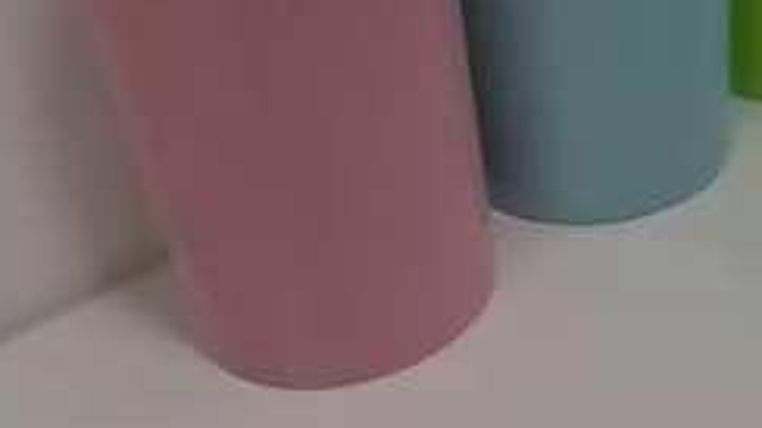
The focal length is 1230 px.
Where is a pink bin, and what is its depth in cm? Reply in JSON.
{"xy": [285, 48], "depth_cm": 46.1}
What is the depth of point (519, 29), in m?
0.578
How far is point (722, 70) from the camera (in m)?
0.637
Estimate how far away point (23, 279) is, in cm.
61.0
